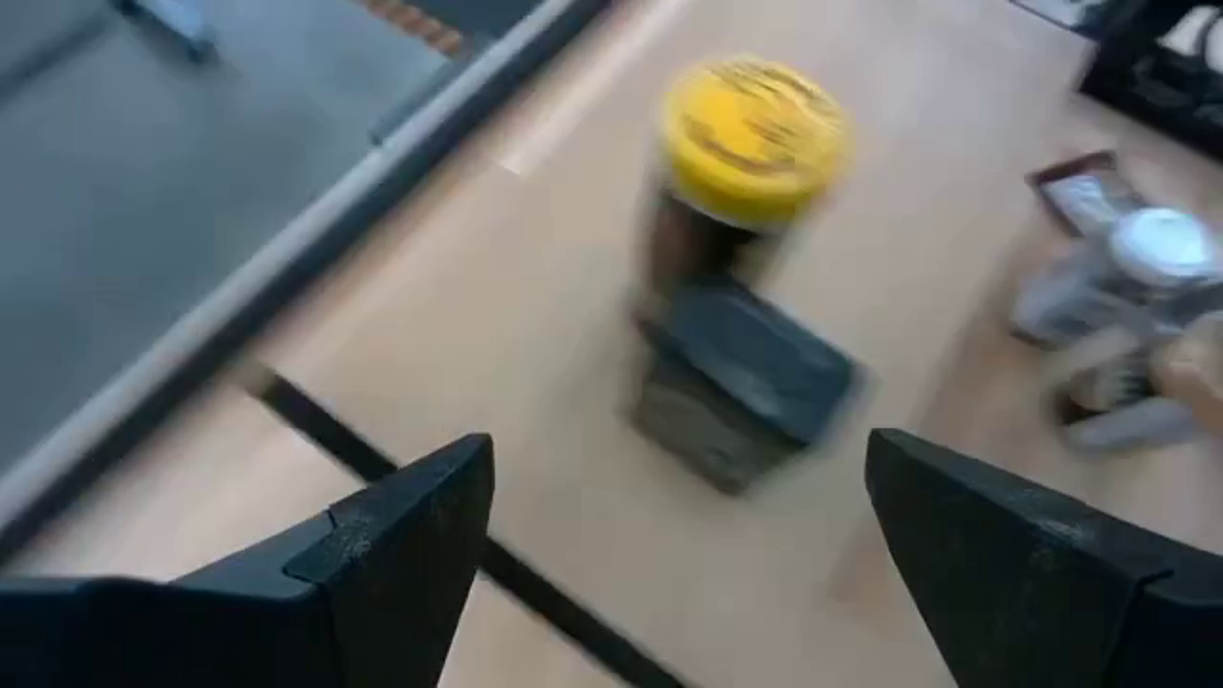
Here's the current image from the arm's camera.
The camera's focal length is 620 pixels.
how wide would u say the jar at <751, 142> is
Something like 4.1 centimeters.
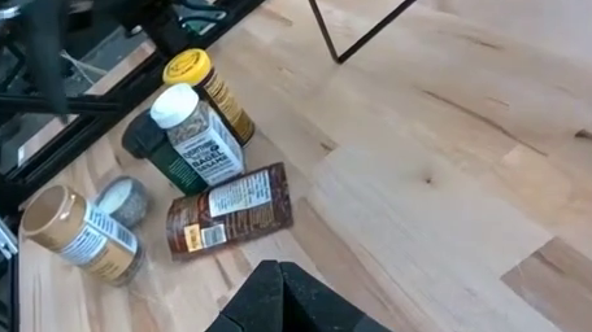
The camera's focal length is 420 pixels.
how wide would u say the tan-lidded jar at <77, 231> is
Something like 5.8 centimeters.
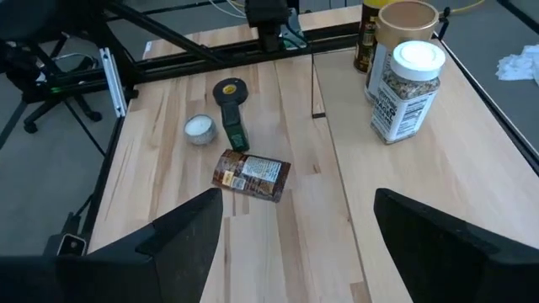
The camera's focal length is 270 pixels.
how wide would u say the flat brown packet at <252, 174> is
Something like 7.2 centimeters.
